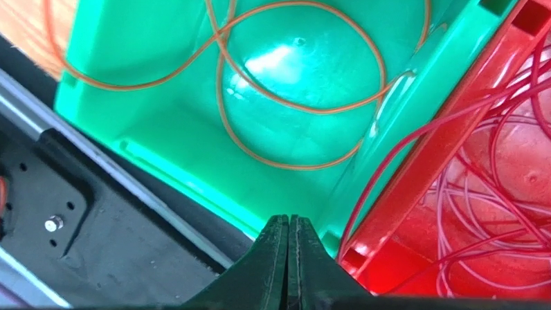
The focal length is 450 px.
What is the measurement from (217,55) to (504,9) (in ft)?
0.475

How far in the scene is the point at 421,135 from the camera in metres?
0.128

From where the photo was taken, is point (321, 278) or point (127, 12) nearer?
point (321, 278)

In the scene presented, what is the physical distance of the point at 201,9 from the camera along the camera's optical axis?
0.677 feet

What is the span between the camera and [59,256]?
1.048 feet

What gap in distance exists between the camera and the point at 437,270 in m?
0.224

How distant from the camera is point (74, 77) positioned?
16.6 cm

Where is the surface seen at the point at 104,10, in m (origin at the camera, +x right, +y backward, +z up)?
(-0.056, -0.150, 0.048)

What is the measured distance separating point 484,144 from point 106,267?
0.255m

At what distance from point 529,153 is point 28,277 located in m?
0.353

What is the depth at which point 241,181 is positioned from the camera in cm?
22.1

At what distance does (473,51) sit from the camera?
0.382ft

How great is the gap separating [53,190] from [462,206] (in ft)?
0.817

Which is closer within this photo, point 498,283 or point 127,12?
point 127,12

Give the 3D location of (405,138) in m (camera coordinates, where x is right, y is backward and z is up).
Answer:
(0.038, -0.128, 0.005)

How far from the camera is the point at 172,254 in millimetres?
291

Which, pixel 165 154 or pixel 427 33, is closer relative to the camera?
pixel 427 33
